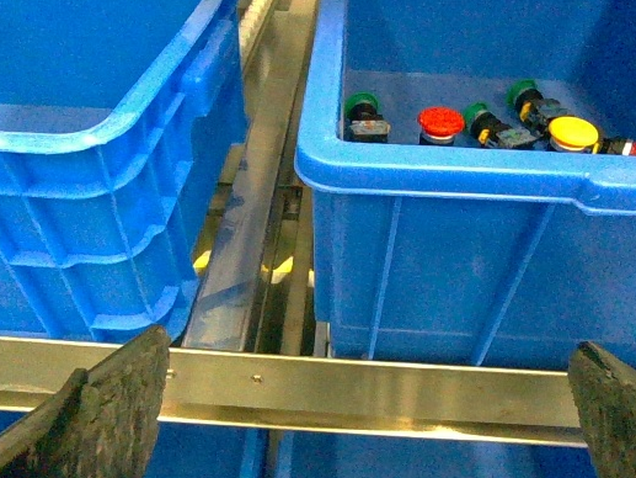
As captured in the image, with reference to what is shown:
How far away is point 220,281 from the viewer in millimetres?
339

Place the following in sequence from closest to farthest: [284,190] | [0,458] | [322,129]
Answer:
[0,458], [322,129], [284,190]

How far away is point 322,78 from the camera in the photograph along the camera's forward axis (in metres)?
0.25

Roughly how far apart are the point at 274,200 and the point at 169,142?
0.14m

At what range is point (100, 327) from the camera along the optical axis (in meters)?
0.29

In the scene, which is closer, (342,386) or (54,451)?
(54,451)

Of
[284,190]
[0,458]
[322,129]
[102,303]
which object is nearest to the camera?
[0,458]

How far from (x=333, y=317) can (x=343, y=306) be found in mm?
12

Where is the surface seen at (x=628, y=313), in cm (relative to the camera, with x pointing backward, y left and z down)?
(-25.3, -16.2, 3.9)

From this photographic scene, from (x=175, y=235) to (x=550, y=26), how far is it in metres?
0.57

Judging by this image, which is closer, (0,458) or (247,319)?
(0,458)

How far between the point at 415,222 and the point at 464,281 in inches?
2.01

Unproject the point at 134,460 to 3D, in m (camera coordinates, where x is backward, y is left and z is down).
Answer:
(-0.086, 0.032, 0.039)

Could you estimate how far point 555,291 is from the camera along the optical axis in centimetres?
24.5

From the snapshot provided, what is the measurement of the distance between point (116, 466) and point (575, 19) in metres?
0.71

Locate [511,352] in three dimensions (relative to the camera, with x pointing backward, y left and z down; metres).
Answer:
(-0.288, -0.114, 0.067)

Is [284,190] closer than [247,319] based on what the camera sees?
No

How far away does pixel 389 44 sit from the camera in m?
0.68

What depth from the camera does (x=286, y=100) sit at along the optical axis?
51.0 centimetres

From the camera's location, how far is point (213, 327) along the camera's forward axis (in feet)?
1.03

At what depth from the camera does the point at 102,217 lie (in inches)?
9.36

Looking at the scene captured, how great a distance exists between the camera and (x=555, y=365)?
0.30 meters

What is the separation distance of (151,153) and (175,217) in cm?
6.2
